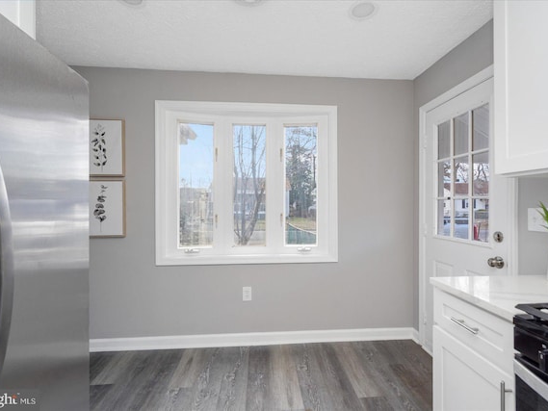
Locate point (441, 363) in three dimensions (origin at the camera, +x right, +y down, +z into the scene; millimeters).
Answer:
(778, 731, 1296)

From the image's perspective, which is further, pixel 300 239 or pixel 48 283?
pixel 300 239

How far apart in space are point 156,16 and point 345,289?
2.50m

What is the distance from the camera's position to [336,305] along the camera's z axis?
2.56 m

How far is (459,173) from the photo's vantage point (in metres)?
2.03

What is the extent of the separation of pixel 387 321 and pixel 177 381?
1817mm

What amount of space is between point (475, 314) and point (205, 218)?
6.91 feet

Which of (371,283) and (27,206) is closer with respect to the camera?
(27,206)

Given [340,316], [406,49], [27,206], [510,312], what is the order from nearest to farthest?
[27,206]
[510,312]
[406,49]
[340,316]

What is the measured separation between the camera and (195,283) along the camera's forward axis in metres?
2.50

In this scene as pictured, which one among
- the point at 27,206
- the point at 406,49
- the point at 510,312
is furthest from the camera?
the point at 406,49

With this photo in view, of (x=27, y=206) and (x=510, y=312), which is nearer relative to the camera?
(x=27, y=206)

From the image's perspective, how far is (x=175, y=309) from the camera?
248 cm

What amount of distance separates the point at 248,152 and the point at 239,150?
9cm

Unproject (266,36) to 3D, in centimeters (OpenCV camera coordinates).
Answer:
(-5, -117, 197)

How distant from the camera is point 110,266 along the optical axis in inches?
96.5

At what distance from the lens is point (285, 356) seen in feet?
7.56

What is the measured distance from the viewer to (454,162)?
6.87ft

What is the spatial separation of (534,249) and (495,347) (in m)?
0.84

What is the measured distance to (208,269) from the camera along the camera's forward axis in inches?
98.8

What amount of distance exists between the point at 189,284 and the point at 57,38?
2067mm

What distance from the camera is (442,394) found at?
50.4 inches

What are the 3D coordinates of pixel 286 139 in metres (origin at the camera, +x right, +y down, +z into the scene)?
(0.12, -0.63, 2.67)
